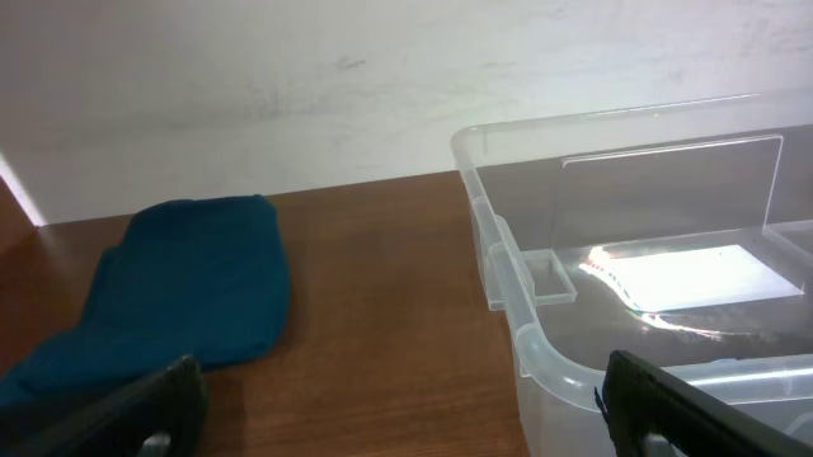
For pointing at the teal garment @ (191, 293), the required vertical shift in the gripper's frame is down.
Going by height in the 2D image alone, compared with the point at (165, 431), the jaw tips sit higher.
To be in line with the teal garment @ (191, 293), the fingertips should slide 19.0 centimetres left.
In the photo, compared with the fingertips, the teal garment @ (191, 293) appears higher.
